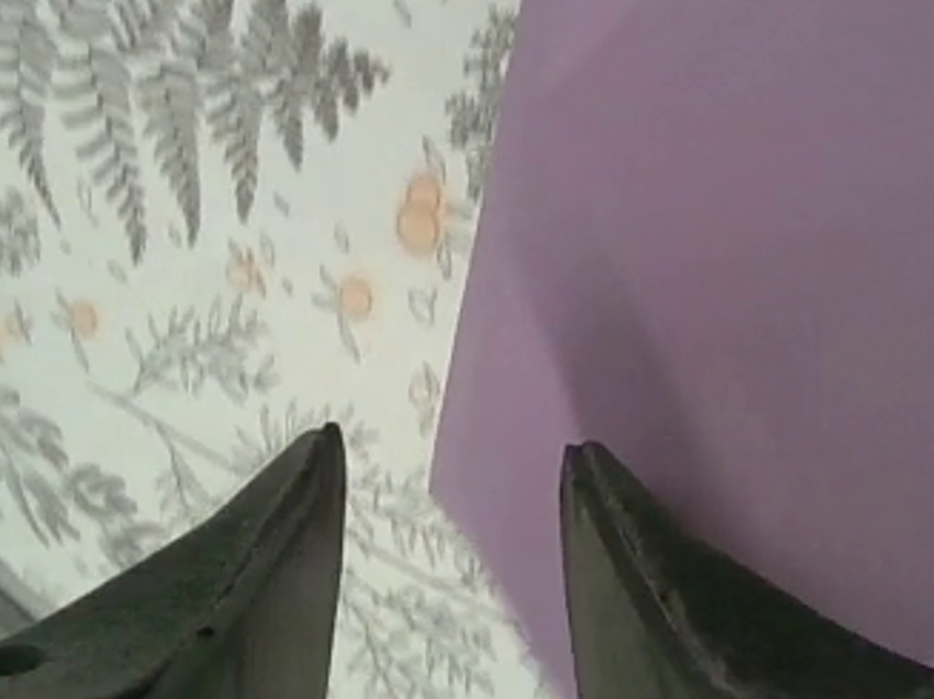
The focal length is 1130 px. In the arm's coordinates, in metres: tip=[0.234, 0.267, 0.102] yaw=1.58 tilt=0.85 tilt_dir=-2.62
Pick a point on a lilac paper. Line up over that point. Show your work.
Lilac paper: at (929, 209)
Spot straight below the gripper: (669, 353)
Error right in the image ≈ 0.047 m
Error up in the image ≈ 0.030 m
Image right, in the arm's axes = (cos(yaw), sin(yaw)) = (cos(1.58), sin(1.58)) = (-0.009, 1.000)
Image up, in the arm's axes = (-sin(yaw), cos(yaw)) = (-1.000, -0.009)
Move = error right × image right + error up × image up = 0.047 × (-0.009, 1.000) + 0.030 × (-1.000, -0.009) = (-0.030, 0.047) m
Goal = tip + move = (0.234, 0.267) + (-0.030, 0.047) = (0.204, 0.314) m
Distance to move = √((-0.030)² + 0.047²) = 0.056 m
Lined up already (within 0.02 m)? 0.056 ≥ 0.02, so no
